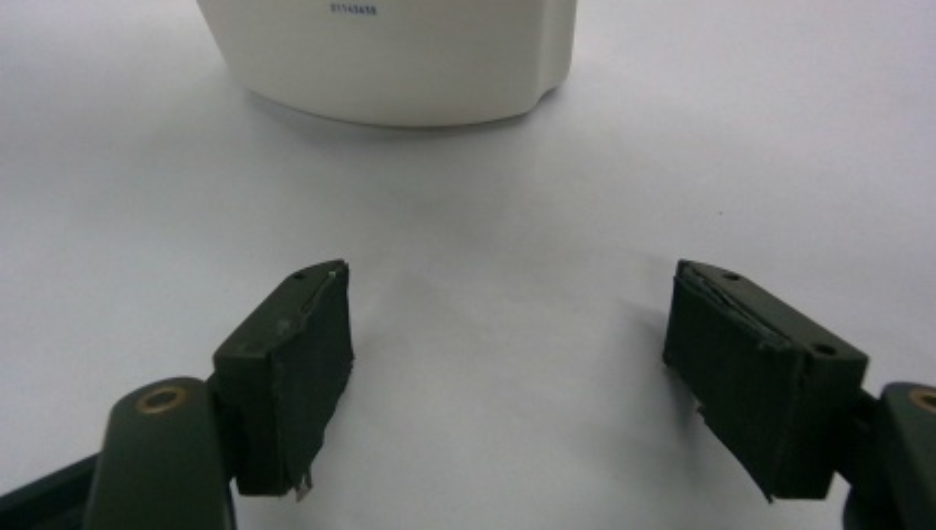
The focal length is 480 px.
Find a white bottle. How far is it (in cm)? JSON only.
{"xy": [405, 62], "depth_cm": 11.5}
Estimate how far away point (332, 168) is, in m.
0.13
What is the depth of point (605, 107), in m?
0.14
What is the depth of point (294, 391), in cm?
6.7
